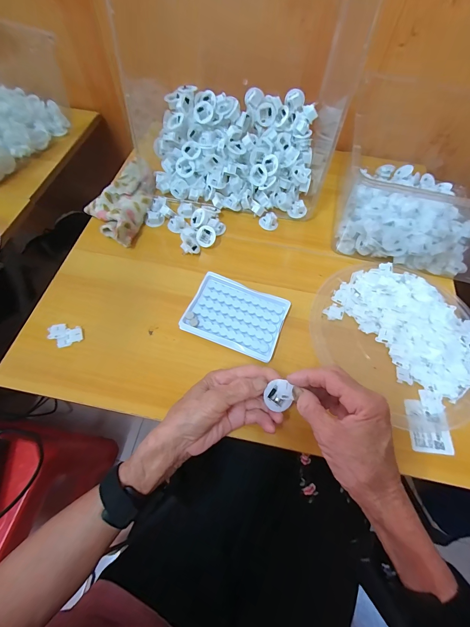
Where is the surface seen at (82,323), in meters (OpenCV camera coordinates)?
(-0.200, 0.014, 0.367)

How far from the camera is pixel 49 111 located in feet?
1.718

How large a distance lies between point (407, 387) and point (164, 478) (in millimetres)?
306

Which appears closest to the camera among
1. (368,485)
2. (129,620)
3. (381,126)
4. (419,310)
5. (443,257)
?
(368,485)

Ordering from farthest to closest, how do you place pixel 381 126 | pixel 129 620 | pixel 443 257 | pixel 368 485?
pixel 381 126, pixel 443 257, pixel 129 620, pixel 368 485

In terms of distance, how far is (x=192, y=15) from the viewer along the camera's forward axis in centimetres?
43.2

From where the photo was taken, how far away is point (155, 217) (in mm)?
446

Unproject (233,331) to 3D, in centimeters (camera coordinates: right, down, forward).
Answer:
(-0.2, 2.4, 37.3)

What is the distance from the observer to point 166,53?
456 millimetres

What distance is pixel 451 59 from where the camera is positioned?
0.433 meters

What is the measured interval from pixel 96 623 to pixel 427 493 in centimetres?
71.0

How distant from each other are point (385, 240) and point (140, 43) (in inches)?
19.18

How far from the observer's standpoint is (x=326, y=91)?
42.7 centimetres

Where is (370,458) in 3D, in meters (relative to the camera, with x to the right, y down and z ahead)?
(0.107, 0.114, 0.220)

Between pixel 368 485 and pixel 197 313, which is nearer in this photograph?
pixel 368 485

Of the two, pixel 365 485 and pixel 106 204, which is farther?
pixel 106 204

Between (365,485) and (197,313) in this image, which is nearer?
(365,485)

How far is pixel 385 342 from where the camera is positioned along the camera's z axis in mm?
374

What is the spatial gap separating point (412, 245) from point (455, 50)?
30.8 cm

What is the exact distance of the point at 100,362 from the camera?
0.349 m

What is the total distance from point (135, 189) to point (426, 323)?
479 mm

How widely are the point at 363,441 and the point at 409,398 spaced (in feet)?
0.547

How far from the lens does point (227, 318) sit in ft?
1.252
